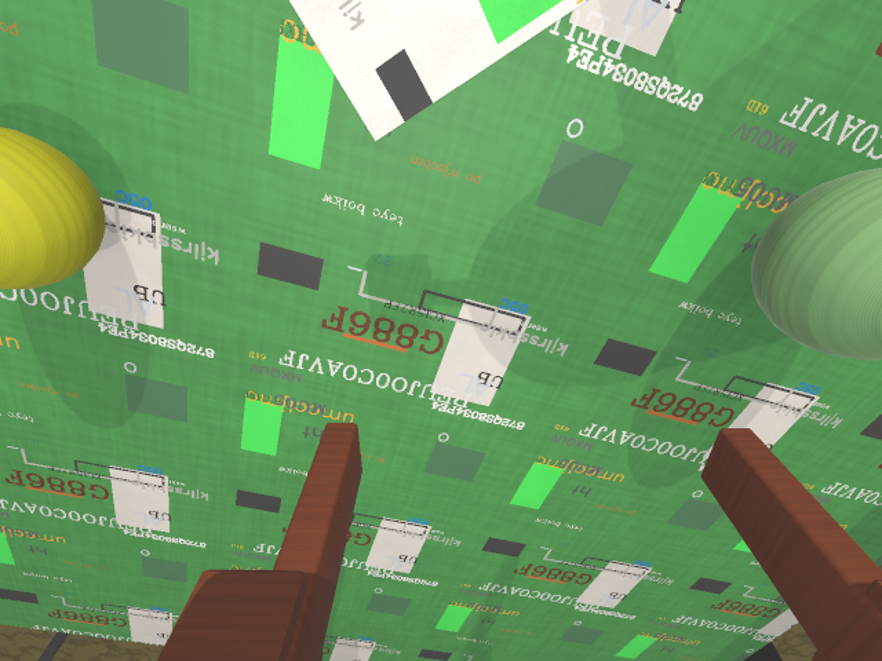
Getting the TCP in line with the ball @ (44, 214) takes 16.1 centimetres left and 6.2 centimetres up.
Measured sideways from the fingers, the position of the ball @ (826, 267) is 9.9 centimetres right.
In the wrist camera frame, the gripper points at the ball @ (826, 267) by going up.
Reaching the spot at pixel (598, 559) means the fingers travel 8.6 centimetres right, 20.2 centimetres down and 9.7 centimetres forward.
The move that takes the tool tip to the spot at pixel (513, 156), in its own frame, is 0.1 centimetres left, 7.6 centimetres up and 8.4 centimetres forward.
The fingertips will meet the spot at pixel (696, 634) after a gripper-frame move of 19.2 centimetres right, 31.3 centimetres down and 10.3 centimetres forward.
